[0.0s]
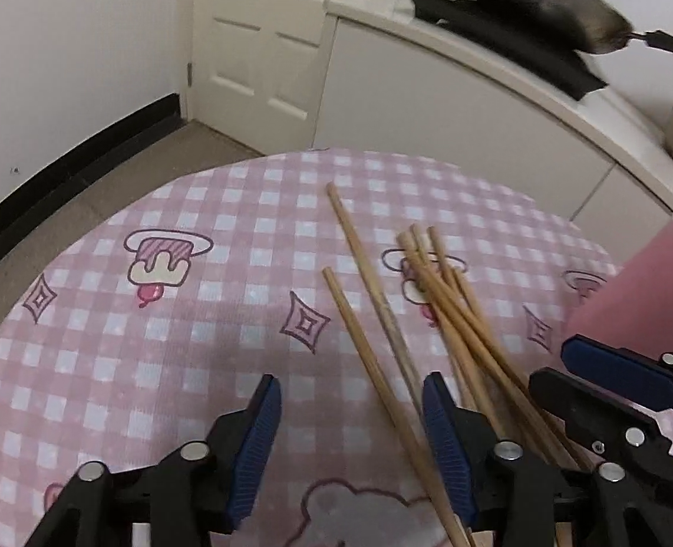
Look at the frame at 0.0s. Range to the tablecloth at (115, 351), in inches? 5.9 in
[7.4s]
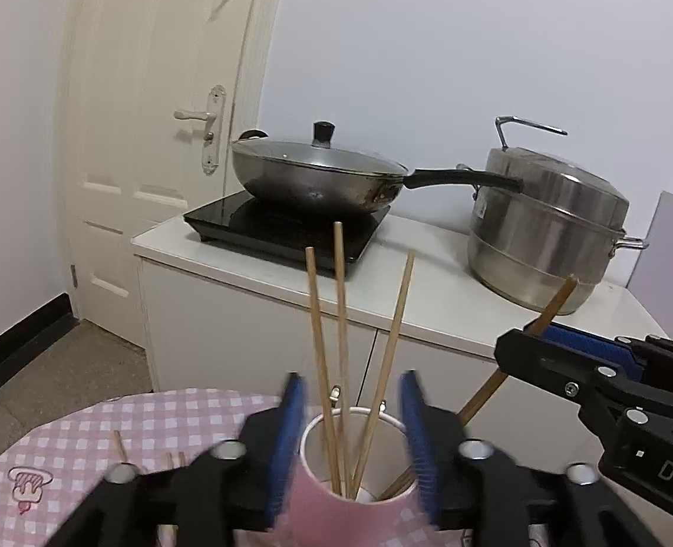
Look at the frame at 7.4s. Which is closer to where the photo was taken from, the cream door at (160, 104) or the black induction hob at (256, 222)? The black induction hob
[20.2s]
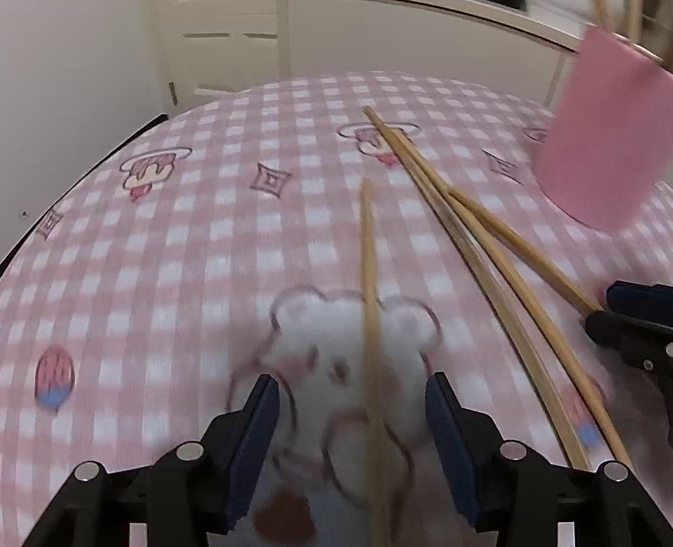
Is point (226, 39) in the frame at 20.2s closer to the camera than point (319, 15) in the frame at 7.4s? No
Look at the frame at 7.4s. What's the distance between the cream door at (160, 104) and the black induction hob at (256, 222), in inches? 28.4 in
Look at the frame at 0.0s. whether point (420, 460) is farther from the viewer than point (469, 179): No
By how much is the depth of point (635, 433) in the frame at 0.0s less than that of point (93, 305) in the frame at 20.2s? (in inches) 2.9 in
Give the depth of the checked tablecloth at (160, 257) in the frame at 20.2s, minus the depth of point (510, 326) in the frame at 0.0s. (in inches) -1.3 in
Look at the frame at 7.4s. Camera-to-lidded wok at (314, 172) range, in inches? 19.9 in
